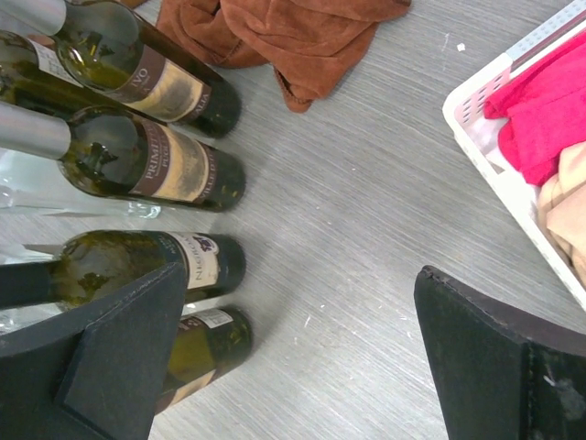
depth from camera, the wine bottle near (103, 258) vs the orange cloth near (308, 36): closer
Best lateral move for the gripper to line up with the basket near (510, 187): right.
To line up with the wine bottle near (103, 258), the gripper should sidestep left.
Left/right direction to push the orange cloth near (308, 36) to the wine bottle near (103, 258): left.
Considering only the image's vertical axis, the way the wine bottle near (103, 258) lies from the orange cloth near (308, 36) is down.
The vertical direction in the picture that takes the wine bottle near (103, 258) to the basket near (510, 187) is up.
